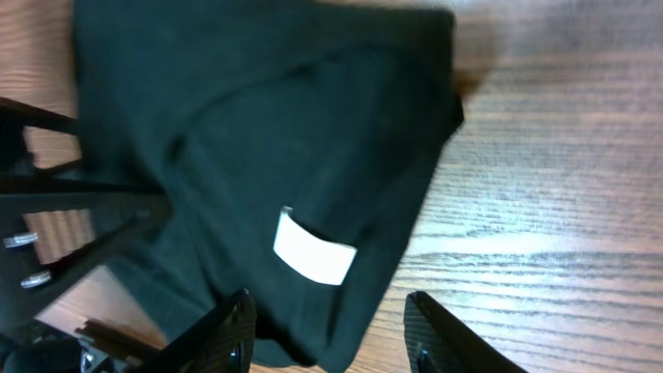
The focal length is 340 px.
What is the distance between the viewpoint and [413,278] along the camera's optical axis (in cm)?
18.7

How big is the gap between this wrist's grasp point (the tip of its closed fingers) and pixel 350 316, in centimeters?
12.2

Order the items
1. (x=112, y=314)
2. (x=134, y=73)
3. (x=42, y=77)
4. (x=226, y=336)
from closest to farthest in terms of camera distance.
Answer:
1. (x=226, y=336)
2. (x=134, y=73)
3. (x=42, y=77)
4. (x=112, y=314)

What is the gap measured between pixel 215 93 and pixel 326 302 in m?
0.138

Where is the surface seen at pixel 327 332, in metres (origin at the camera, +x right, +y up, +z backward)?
(0.000, -0.094, -0.216)

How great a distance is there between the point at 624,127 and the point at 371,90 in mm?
94

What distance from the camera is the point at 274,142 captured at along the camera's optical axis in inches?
7.03

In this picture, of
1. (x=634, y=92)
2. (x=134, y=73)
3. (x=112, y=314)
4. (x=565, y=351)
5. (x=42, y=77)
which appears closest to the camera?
(x=634, y=92)

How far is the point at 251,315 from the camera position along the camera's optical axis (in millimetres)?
94

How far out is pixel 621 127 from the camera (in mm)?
120

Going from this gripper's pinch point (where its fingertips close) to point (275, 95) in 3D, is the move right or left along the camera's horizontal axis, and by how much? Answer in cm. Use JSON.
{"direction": "left", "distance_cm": 2.7}

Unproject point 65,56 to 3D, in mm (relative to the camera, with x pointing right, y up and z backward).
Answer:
(-189, 93, -240)

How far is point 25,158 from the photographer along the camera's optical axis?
212mm

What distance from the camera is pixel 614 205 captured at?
131 mm

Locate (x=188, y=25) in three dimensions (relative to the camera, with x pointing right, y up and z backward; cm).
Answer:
(-7.5, 8.6, -17.9)

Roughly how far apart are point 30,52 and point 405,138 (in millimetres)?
296

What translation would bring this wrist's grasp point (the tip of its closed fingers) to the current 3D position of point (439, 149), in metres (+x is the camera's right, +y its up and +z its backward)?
(0.050, 0.051, -0.056)

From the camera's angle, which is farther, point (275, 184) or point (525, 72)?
point (275, 184)

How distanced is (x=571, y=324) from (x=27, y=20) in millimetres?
392

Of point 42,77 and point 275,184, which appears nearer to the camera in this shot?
point 275,184

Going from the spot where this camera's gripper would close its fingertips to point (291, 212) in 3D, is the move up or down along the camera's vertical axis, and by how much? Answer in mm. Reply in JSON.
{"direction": "up", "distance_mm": 20}

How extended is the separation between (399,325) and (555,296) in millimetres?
88

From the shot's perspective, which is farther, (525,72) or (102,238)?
(102,238)

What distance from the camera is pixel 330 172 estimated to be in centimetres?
16.6

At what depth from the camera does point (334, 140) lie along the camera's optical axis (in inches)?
6.33

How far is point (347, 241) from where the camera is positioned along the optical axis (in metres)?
0.177

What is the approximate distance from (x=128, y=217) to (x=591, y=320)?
0.231 metres
